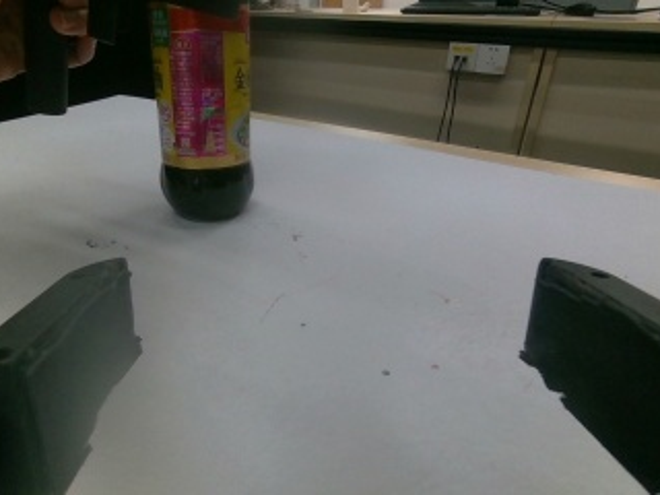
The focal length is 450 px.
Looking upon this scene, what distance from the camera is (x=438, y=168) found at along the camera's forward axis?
1.360ft

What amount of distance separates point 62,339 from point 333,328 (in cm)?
16.0

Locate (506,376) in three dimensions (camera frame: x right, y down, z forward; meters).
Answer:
(0.073, 0.054, 0.195)

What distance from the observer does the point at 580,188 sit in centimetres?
38.4

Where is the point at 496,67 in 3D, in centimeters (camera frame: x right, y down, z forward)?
(48.1, -52.8, 135.4)

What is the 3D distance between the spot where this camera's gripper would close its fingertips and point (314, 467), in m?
0.077

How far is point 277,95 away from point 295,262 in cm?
155.4

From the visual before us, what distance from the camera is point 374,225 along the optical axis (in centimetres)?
31.0

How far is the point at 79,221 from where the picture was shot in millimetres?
299

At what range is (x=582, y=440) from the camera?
0.556 feet

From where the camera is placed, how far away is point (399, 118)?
154.4 centimetres

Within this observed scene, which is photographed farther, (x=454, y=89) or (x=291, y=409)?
(x=454, y=89)

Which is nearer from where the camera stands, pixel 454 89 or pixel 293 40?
pixel 454 89

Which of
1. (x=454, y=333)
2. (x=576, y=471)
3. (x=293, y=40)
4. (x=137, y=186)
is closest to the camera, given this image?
(x=576, y=471)

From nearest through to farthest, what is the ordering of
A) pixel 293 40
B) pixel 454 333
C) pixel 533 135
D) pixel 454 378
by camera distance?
1. pixel 454 378
2. pixel 454 333
3. pixel 533 135
4. pixel 293 40

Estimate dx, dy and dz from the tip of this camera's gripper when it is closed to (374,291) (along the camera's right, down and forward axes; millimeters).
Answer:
(25, 15, 130)

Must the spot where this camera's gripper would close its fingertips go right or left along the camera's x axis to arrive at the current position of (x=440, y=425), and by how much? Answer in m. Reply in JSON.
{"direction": "right", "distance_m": 0.042}

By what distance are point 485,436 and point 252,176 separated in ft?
0.710

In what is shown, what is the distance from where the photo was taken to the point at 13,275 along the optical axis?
0.238m

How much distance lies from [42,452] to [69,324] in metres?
0.018

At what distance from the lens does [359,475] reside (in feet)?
0.495

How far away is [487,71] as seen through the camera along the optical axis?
1367 mm

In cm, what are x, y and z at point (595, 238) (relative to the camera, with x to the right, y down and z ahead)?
(17.2, -0.6, 30.7)

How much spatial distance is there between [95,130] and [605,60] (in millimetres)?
1320

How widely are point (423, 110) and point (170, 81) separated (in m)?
1.343

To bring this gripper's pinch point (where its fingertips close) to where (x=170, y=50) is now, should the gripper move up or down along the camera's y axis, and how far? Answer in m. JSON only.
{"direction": "up", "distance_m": 0.125}
